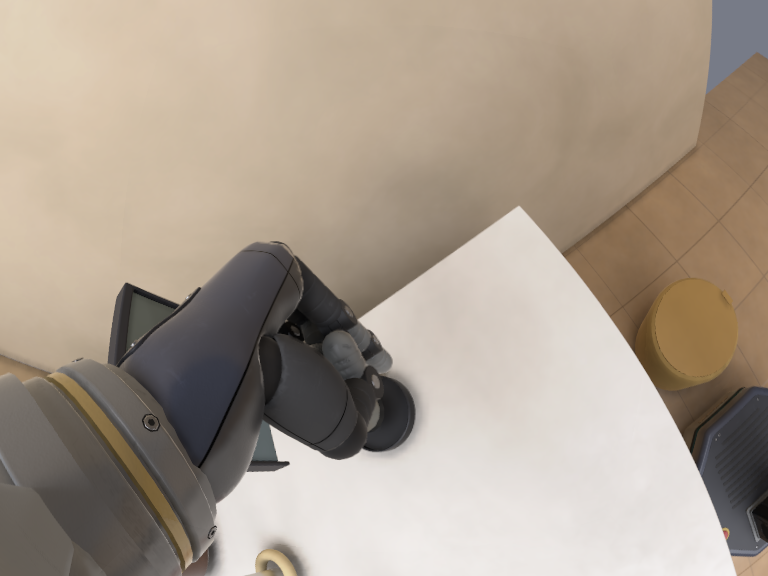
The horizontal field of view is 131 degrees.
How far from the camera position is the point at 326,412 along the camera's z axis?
10.1cm

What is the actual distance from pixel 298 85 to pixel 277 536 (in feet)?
2.518

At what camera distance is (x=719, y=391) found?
69.5 centimetres

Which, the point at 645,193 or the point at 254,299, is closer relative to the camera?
the point at 254,299

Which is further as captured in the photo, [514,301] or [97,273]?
[97,273]

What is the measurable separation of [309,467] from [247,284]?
0.491 meters

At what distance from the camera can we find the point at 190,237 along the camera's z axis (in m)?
0.594

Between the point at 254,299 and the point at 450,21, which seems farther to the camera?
the point at 450,21

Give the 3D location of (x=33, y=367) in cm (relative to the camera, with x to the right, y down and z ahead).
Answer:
(-110.9, 25.2, 62.3)

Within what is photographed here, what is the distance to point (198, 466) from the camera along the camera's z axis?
0.192 ft

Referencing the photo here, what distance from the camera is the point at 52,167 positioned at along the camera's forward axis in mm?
348

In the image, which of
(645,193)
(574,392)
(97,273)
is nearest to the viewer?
(574,392)

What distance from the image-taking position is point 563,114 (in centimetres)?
66.6

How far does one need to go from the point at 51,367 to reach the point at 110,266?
1.833 feet

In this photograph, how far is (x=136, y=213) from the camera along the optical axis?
0.500 m

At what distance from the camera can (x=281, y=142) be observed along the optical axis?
0.525 metres

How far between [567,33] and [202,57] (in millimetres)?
693

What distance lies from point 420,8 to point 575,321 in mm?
522

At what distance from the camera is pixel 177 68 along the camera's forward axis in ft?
1.162

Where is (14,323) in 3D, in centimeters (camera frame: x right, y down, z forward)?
(-98.2, 9.4, 49.6)

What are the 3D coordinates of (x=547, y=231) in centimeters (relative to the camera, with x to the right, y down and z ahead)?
(55.8, -19.3, 104.3)

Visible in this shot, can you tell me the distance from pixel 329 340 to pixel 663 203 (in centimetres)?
150.1

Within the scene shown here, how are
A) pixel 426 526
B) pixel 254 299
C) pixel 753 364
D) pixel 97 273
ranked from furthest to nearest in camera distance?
pixel 753 364, pixel 97 273, pixel 426 526, pixel 254 299
